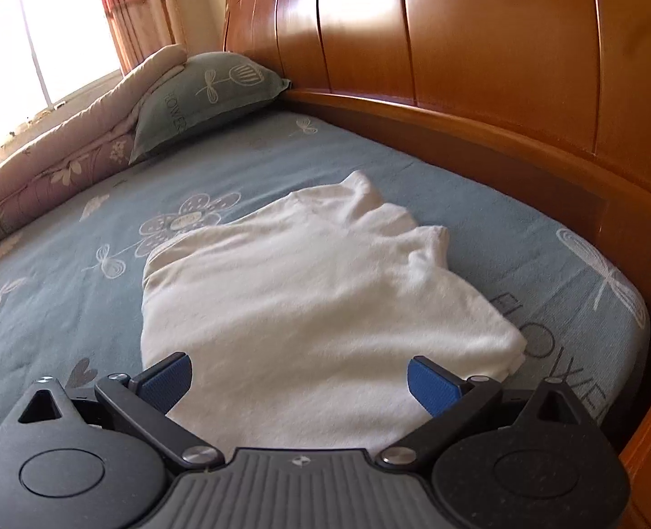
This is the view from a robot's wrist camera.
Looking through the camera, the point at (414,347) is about 17 cm away.
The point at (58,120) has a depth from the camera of 174 cm.
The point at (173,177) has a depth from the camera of 60 cm.
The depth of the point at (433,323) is 18 cm.
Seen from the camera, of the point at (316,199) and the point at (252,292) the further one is the point at (316,199).
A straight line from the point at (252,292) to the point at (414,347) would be 11 cm long.
